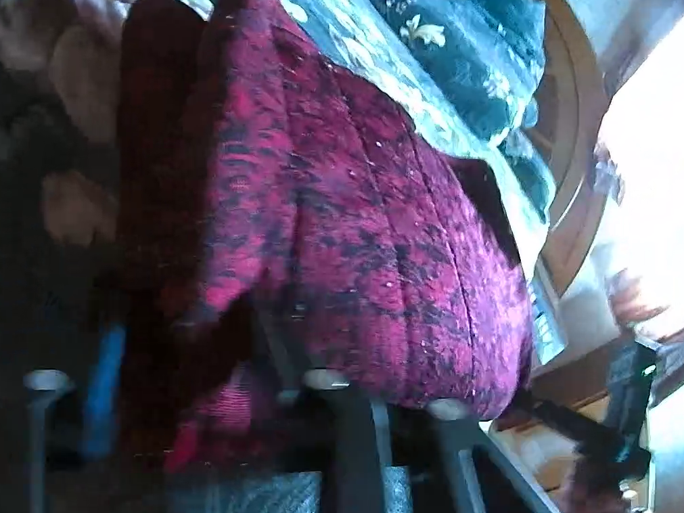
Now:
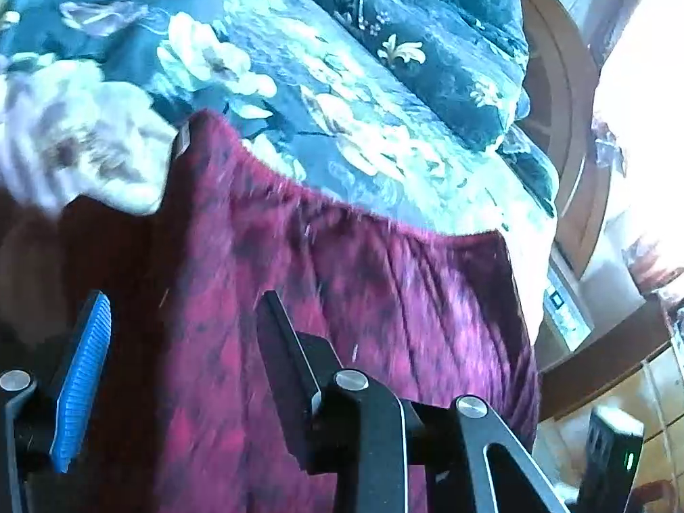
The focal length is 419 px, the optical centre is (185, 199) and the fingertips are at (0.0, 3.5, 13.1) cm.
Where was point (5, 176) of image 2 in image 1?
out of view
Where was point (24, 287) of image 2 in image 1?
[75, 75]
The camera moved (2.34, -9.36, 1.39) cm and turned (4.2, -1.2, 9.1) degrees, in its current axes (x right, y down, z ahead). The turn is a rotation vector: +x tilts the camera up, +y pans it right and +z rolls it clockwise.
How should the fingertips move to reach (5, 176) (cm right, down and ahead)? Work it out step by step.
Match in image 1: out of view, so can't triangulate
Depth: about 25.6 cm
Right of the camera: about -11.8 cm
Down from the camera: about -1.5 cm
From the fingertips = (right, down, depth) - fingertips = (-11.8, -1.5, 25.6) - (0.0, 3.5, 13.1) = (-11.8, -5.0, 12.5) cm
Between the fingers? no
